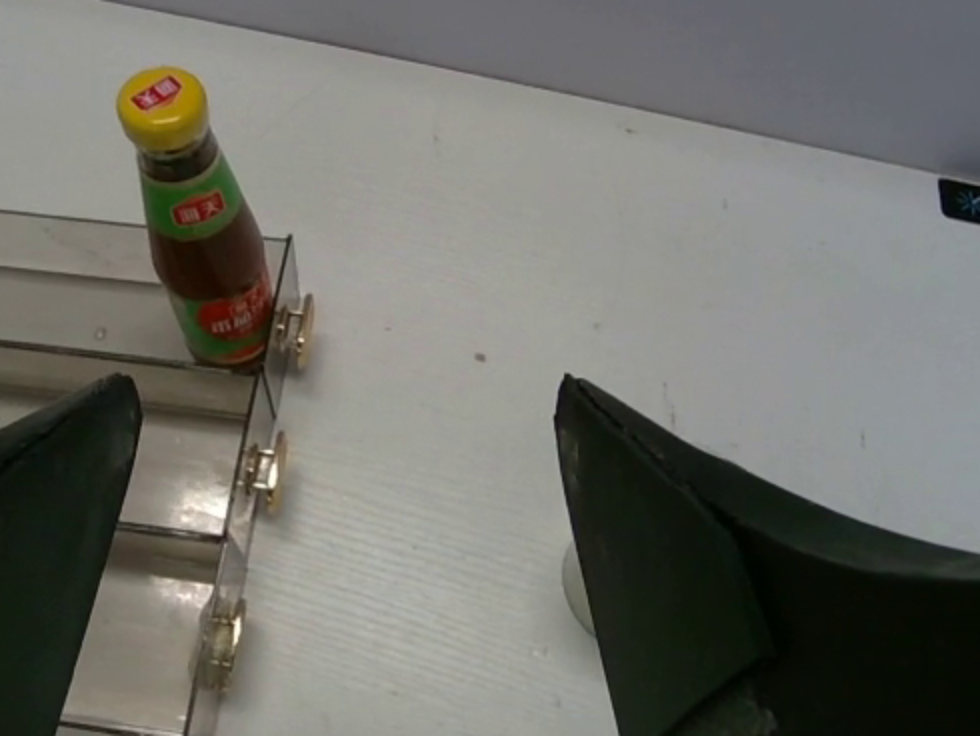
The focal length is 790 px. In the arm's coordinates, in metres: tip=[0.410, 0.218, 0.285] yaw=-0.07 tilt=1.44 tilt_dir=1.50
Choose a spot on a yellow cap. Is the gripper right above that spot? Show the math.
Yellow cap: pixel (163, 107)
Where the gripper would land: (364, 633)
Error right in the picture ≈ -0.073 m
Error up in the picture ≈ 0.147 m
Picture right, in the arm's axes = (cos(yaw), sin(yaw)) = (cos(-0.07), sin(-0.07)) = (0.998, -0.070)
Picture up, in the arm's axes = (-sin(yaw), cos(yaw)) = (0.070, 0.998)
Move = error right × picture right + error up × picture up = -0.073 × (0.998, -0.070) + 0.147 × (0.070, 0.998) = (-0.063, 0.152) m
Goal = tip + move = (0.410, 0.218) + (-0.063, 0.152) = (0.347, 0.370) m
Distance to move = √((-0.063)² + 0.152²) = 0.165 m
Lined up (within 0.02 m)? 0.165 ≥ 0.02, so no
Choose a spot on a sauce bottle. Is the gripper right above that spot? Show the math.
Sauce bottle: pixel (203, 229)
Where the gripper would land: (364, 633)
Error right in the picture ≈ -0.069 m
Error up in the picture ≈ 0.137 m
Picture right, in the arm's axes = (cos(yaw), sin(yaw)) = (cos(-0.07), sin(-0.07)) = (0.998, -0.070)
Picture up, in the arm's axes = (-sin(yaw), cos(yaw)) = (0.070, 0.998)
Move = error right × picture right + error up × picture up = -0.069 × (0.998, -0.070) + 0.137 × (0.070, 0.998) = (-0.059, 0.142) m
Goal = tip + move = (0.410, 0.218) + (-0.059, 0.142) = (0.351, 0.360) m
Distance to move = √((-0.059)² + 0.142²) = 0.154 m
Lined up (within 0.02 m)? 0.154 ≥ 0.02, so no
